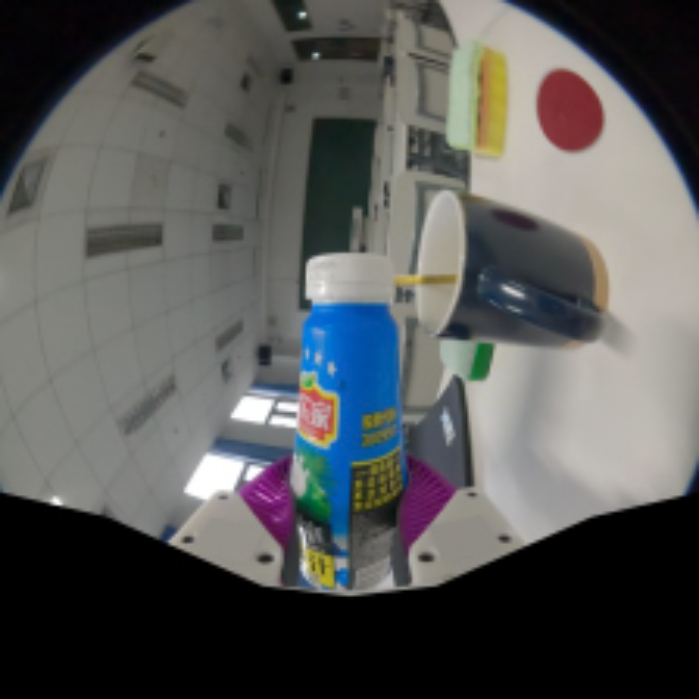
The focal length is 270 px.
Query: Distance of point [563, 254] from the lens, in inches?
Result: It's roughly 3.4 inches from the lens.
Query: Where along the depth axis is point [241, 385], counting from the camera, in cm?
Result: The camera is 522.3 centimeters from point [241, 385].
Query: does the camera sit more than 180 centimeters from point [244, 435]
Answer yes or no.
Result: yes
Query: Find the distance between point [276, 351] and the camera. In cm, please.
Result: The depth is 635.0 centimeters.
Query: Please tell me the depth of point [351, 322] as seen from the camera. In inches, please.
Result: 4.0 inches or so.
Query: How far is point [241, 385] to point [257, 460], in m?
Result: Approximately 1.862 meters.
